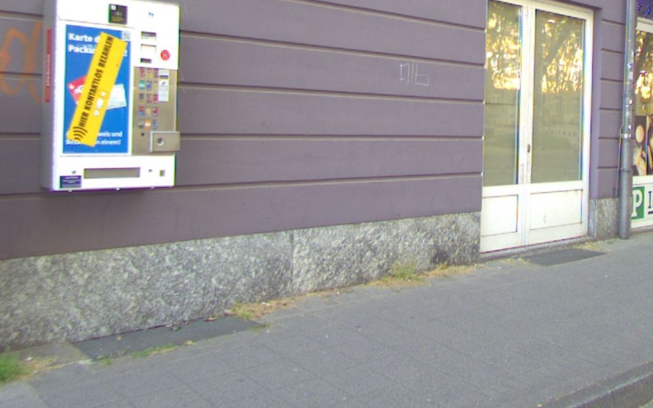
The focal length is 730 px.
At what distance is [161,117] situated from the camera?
4230mm

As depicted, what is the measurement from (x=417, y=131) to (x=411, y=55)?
60 centimetres

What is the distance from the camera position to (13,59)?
13.2ft

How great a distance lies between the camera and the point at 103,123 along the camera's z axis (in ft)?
13.3

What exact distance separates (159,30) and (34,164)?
0.96m

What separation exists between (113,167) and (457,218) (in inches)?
124

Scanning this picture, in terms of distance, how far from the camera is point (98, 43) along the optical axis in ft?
13.1

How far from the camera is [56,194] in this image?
166 inches

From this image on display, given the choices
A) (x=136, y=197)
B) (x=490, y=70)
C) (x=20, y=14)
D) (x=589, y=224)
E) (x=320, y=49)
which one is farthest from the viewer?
(x=589, y=224)

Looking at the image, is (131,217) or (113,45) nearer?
(113,45)

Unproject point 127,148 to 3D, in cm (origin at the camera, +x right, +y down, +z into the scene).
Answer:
(-109, -30, 416)

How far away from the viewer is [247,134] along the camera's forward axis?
4.93 meters

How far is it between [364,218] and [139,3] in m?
2.35

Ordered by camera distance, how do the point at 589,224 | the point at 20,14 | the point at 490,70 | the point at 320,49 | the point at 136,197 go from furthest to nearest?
the point at 589,224 → the point at 490,70 → the point at 320,49 → the point at 136,197 → the point at 20,14

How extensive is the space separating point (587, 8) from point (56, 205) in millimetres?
5724

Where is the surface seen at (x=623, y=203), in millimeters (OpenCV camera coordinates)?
(3326, 9, 7924)

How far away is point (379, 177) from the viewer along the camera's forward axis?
18.6 ft

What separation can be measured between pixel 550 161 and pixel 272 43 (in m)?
3.64

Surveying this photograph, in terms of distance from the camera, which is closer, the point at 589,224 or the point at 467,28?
the point at 467,28

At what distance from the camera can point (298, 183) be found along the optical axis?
5.23 m

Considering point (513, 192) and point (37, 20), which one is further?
point (513, 192)

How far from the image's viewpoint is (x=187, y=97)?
4628 millimetres

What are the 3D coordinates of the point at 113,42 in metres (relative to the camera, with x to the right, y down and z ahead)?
(-1.16, -0.86, 4.06)
